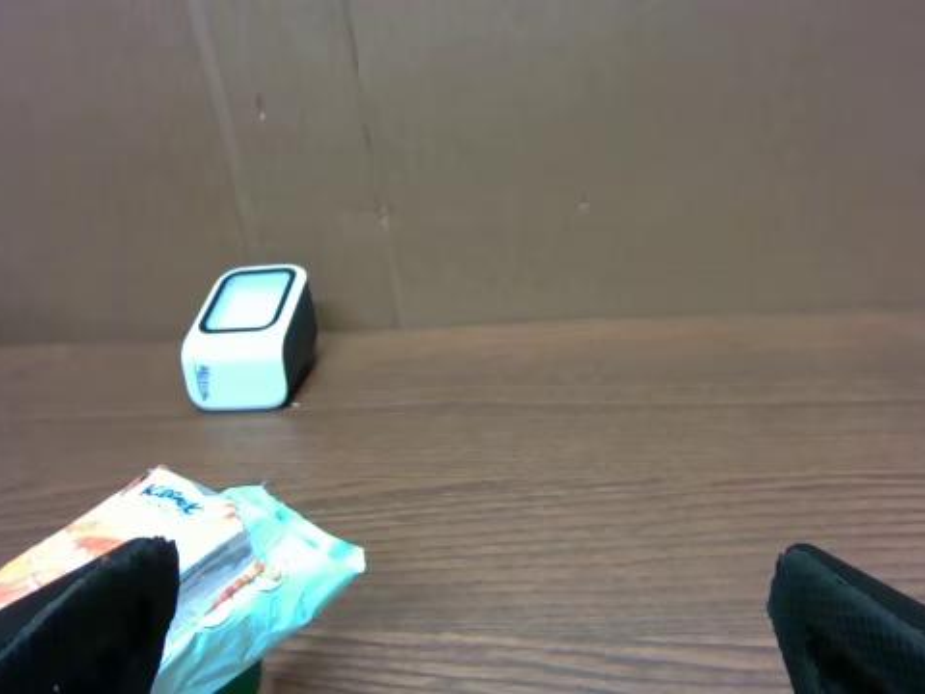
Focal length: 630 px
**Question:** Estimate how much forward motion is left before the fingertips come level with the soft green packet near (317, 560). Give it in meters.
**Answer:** The soft green packet near (317, 560) is 0.086 meters ahead.

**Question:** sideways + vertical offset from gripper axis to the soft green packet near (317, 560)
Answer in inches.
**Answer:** In the tool frame, pointing the fingers straight at the soft green packet near (317, 560) calls for a shift of 2.1 inches to the left and 3.1 inches down.

